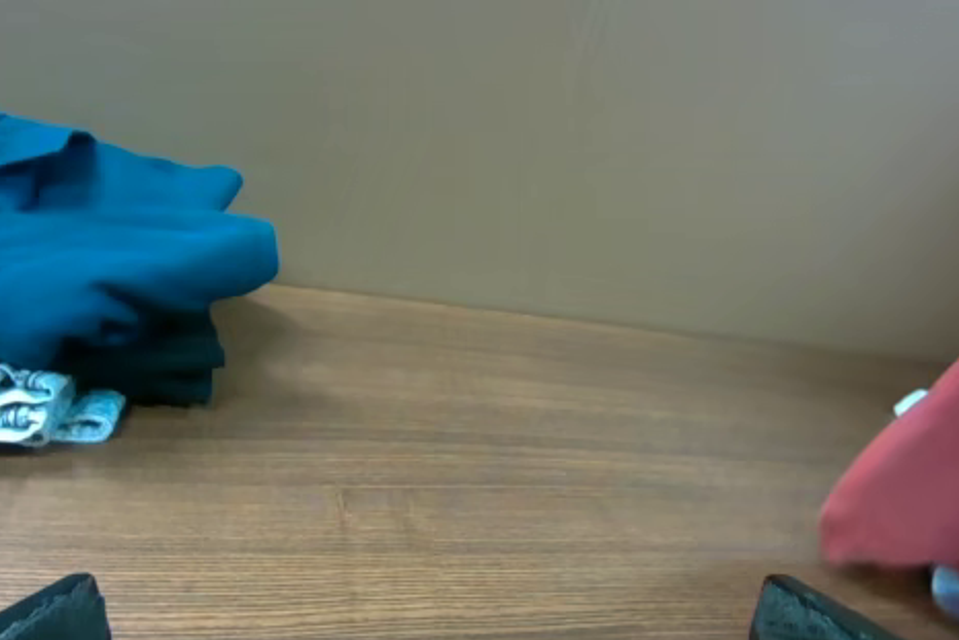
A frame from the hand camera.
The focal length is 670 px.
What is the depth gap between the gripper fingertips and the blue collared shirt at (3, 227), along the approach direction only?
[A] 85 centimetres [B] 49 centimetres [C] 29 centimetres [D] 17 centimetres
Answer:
C
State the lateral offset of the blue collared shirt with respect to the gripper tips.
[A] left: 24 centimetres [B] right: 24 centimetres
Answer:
A
